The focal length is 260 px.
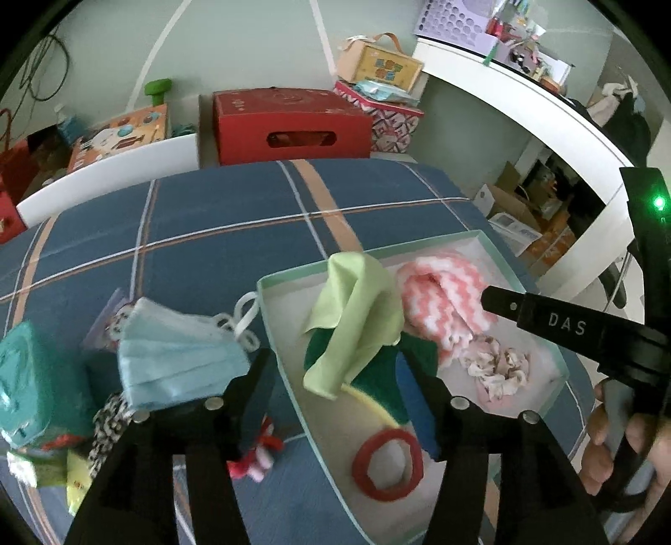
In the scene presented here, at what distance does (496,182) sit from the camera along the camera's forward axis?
1.325 meters

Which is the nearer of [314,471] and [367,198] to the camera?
[314,471]

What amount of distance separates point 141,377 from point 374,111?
2.175ft

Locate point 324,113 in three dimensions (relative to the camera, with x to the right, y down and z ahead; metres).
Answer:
(-0.019, -0.352, 0.434)

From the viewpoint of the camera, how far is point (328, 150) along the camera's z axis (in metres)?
0.487

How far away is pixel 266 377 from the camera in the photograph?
97 millimetres

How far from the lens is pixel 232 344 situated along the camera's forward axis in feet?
0.547

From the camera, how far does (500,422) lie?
0.202 ft

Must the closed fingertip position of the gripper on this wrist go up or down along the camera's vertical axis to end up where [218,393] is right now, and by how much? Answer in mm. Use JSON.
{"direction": "down", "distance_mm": 33}

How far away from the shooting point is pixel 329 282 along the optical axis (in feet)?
0.646

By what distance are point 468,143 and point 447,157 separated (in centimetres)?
14.8

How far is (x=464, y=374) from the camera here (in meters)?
0.217

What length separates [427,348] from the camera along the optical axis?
0.623 feet

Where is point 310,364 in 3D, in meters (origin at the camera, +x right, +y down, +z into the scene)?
(-0.016, 0.051, 0.168)

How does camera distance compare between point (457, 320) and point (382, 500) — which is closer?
point (382, 500)

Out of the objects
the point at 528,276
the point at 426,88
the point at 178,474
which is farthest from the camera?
the point at 426,88

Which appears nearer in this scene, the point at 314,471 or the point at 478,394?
the point at 314,471

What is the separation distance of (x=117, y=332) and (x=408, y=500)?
0.844 feet

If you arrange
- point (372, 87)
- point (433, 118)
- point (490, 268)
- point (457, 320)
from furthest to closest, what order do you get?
1. point (433, 118)
2. point (372, 87)
3. point (490, 268)
4. point (457, 320)

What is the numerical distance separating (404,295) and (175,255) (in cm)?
22.4

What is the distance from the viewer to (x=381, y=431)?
0.175 meters

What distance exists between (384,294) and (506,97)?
58.1 centimetres

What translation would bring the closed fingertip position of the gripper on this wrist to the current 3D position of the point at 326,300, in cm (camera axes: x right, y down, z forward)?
(-0.5, -2.6, 6.2)

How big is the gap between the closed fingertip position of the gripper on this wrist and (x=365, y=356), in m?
0.045

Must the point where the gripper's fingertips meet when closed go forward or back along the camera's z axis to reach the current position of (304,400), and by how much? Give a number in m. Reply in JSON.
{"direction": "forward", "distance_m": 0.048}

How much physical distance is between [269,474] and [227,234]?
229 millimetres

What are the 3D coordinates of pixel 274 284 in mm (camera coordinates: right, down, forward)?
(-48, -3, 207)
